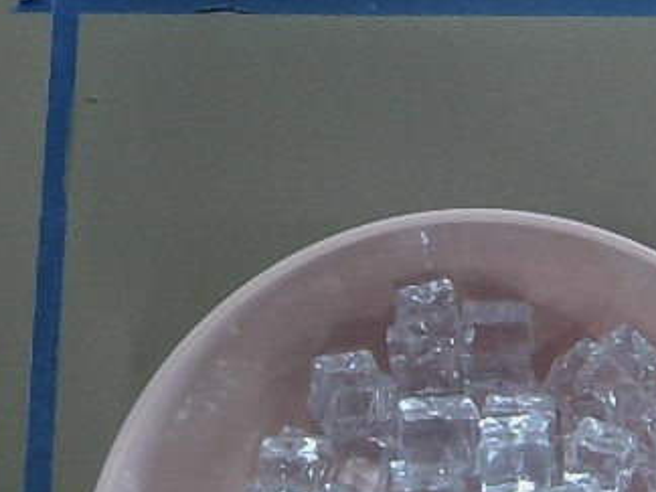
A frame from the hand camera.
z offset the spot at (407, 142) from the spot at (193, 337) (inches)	3.9
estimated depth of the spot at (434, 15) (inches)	13.6
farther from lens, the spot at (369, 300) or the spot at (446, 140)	spot at (446, 140)
